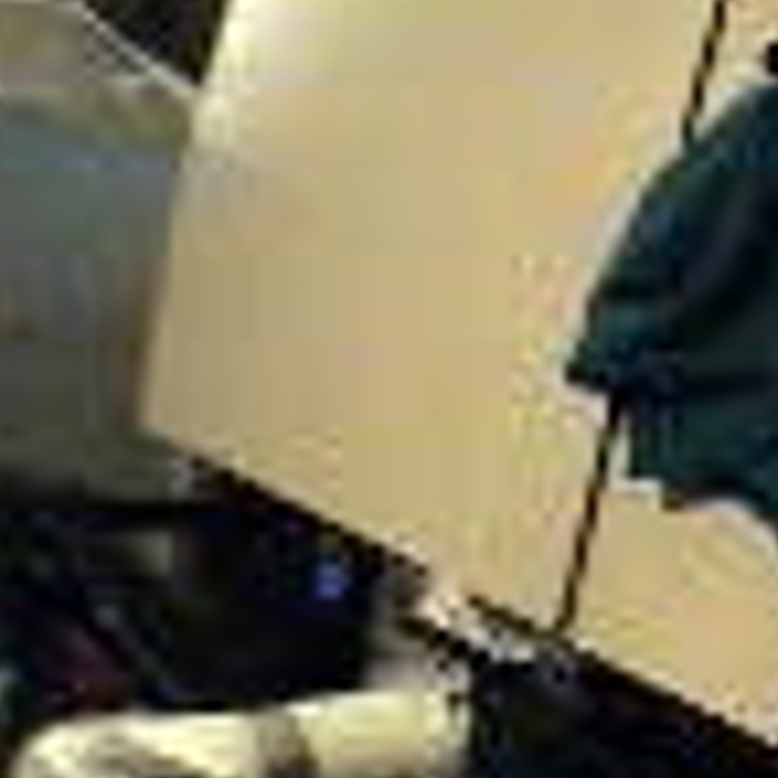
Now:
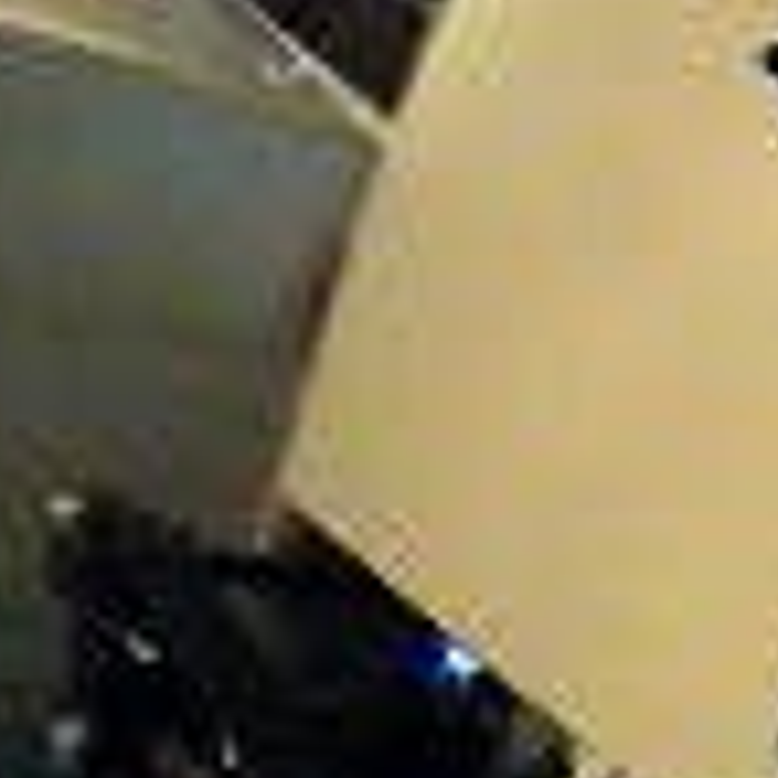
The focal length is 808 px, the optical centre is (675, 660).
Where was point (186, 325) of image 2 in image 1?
[65, 331]
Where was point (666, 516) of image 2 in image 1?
[374, 348]
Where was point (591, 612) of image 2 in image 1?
[338, 435]
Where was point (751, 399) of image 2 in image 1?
[416, 250]
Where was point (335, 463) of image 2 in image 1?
[175, 392]
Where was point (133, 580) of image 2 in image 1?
[35, 517]
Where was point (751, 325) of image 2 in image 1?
[414, 200]
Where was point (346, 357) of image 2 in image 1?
[176, 307]
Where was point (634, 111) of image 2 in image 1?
[346, 71]
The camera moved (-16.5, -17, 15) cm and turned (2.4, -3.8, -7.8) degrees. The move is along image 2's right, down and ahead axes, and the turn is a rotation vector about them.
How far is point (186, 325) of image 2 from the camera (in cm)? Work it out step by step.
Same point in image 1: (65, 331)
Lens distortion: too large to triangulate
Depth ~ 156.4 cm
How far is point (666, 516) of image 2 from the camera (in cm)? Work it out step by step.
Same point in image 1: (374, 348)
Lens distortion: too large to triangulate
Depth ~ 48.9 cm
